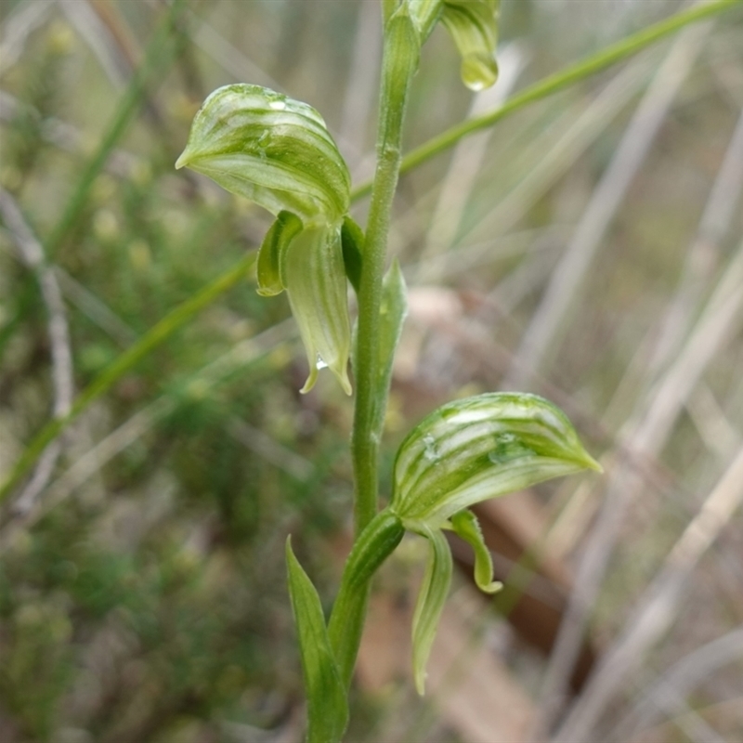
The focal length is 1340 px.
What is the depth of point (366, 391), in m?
0.10
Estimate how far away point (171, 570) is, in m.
0.15
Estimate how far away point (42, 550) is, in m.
0.15
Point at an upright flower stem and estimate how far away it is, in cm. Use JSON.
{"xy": [371, 332], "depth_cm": 10.0}
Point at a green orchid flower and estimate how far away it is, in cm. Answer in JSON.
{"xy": [298, 199], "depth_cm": 10.1}
